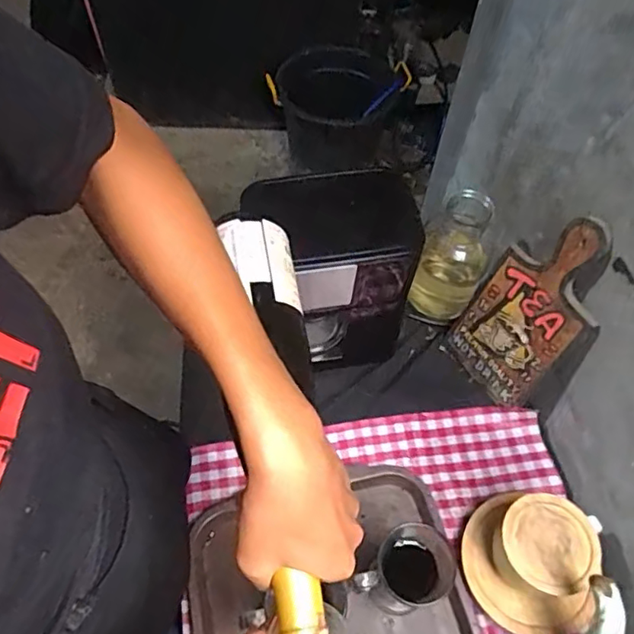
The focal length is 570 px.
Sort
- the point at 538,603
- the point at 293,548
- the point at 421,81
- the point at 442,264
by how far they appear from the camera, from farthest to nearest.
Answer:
the point at 421,81, the point at 442,264, the point at 538,603, the point at 293,548

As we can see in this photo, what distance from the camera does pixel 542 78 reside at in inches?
29.46

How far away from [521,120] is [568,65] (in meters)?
0.123

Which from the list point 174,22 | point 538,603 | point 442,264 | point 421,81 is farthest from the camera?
point 421,81

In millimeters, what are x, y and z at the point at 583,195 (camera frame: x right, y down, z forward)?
(315, -144, 678)

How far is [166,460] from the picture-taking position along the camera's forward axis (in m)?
0.568

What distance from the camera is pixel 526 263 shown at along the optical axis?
71.4cm

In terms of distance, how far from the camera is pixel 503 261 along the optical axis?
0.742 metres

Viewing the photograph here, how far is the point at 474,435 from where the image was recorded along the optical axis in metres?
0.786

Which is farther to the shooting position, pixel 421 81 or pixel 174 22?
pixel 421 81

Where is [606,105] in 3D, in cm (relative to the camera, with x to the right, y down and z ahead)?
(31.9, -23.3, 63.1)

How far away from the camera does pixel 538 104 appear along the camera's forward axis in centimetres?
76.8

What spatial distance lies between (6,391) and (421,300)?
0.668 m

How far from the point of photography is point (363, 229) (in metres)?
0.656

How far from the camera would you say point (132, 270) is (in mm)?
357

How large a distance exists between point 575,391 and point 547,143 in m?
0.325

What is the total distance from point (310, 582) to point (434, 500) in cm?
41.9

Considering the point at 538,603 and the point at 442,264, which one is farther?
the point at 442,264

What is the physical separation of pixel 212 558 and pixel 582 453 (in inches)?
18.77

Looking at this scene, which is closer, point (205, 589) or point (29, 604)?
point (29, 604)

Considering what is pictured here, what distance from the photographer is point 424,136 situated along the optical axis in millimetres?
2397

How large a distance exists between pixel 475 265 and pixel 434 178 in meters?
0.252

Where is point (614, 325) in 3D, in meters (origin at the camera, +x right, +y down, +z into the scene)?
(0.328, 0.009, 0.632)
